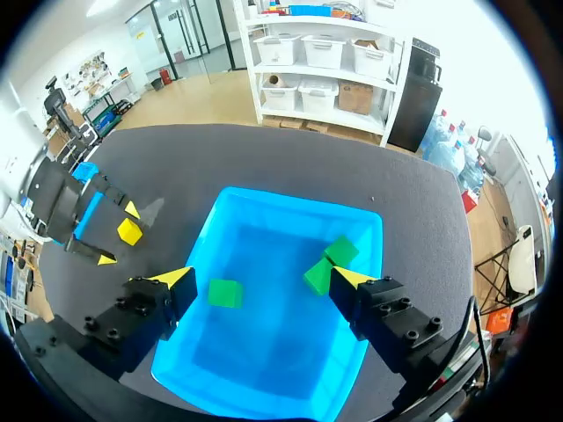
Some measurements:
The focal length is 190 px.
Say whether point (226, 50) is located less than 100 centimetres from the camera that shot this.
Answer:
no
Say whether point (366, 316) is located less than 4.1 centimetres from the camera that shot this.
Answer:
no
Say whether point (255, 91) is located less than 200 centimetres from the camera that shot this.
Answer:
yes
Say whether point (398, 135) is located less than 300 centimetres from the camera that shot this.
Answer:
yes
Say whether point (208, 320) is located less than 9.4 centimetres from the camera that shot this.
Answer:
no
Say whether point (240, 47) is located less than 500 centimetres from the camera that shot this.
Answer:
yes
